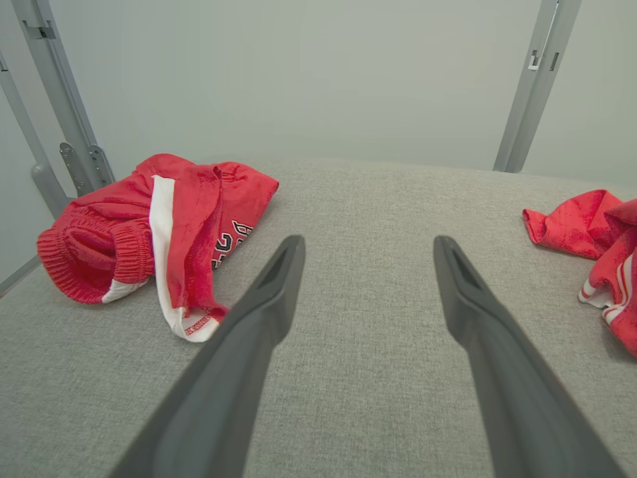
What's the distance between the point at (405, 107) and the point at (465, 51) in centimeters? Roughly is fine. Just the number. 16
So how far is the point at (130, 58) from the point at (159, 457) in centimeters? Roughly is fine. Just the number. 86
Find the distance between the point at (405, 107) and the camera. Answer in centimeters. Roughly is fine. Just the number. 67
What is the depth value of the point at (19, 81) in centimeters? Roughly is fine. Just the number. 67
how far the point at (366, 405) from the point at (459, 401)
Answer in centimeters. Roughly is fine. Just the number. 5
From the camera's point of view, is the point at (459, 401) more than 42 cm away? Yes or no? no
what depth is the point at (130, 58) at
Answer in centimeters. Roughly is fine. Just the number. 70
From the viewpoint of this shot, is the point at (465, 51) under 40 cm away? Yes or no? no
